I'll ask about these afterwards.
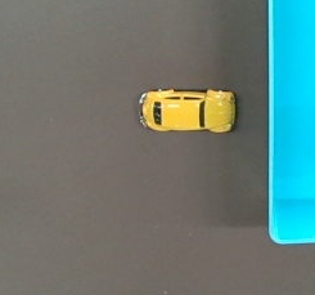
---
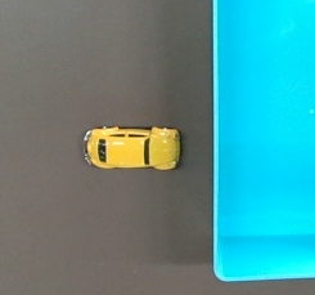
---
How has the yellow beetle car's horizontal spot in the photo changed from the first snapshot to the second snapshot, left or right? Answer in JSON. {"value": "left"}
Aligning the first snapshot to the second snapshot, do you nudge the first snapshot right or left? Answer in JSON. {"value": "left"}
